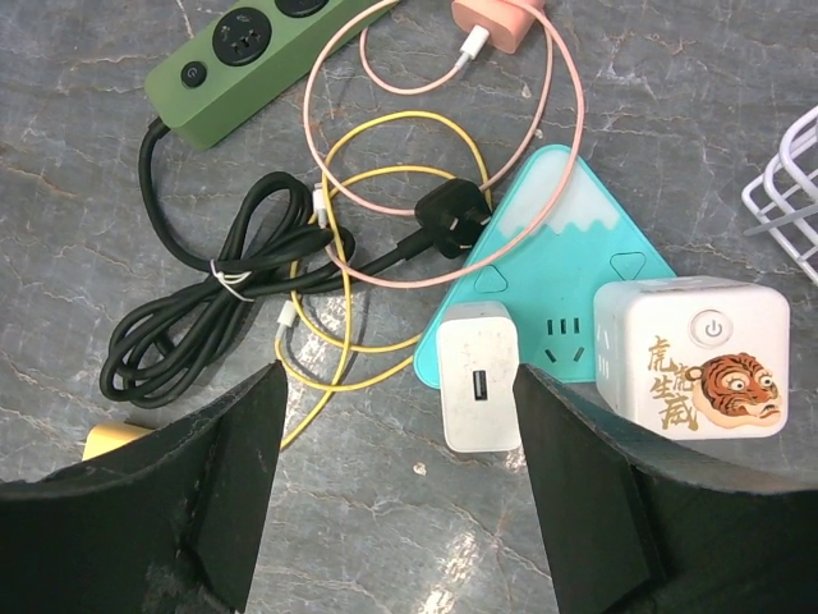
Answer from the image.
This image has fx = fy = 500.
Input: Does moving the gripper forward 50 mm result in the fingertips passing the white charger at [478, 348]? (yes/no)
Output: yes
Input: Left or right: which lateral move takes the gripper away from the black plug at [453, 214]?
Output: left
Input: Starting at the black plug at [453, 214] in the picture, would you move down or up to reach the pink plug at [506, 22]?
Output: up
